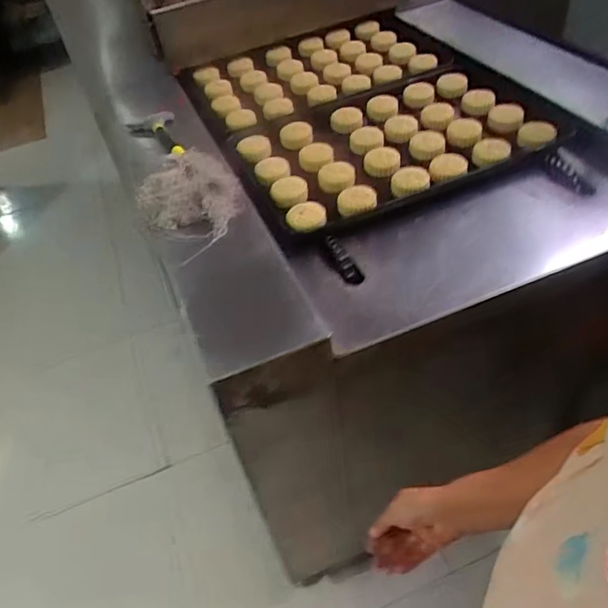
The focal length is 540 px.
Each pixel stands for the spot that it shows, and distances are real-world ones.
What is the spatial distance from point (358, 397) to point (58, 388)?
183.1 cm

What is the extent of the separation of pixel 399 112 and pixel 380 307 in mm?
613

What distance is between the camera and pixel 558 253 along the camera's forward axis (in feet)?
2.908

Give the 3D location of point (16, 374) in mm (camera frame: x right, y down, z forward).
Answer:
(-1170, 287, 2212)

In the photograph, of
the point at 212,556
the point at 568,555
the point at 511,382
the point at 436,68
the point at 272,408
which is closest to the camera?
the point at 568,555

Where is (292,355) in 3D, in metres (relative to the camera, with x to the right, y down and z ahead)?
(-0.015, 0.069, 0.733)

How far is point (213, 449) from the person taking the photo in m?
1.584

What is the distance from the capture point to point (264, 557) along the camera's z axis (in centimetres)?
154.2

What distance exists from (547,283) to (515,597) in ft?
2.028

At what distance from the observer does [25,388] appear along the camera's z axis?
86.87 inches

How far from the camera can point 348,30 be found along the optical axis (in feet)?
5.171

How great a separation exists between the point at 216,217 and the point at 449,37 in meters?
0.920

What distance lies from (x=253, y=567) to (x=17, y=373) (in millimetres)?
1313

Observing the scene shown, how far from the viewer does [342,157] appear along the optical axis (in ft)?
3.681

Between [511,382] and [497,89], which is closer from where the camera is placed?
[511,382]

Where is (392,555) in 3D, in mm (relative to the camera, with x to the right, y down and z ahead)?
(113, 320, 690)

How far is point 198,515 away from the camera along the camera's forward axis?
5.139ft

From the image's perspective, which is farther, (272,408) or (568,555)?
(272,408)

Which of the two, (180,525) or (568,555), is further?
(180,525)

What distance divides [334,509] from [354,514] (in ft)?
0.145

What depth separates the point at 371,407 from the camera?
89.7 cm

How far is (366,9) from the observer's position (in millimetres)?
1613

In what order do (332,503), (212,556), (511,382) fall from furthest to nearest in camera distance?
(212,556)
(332,503)
(511,382)
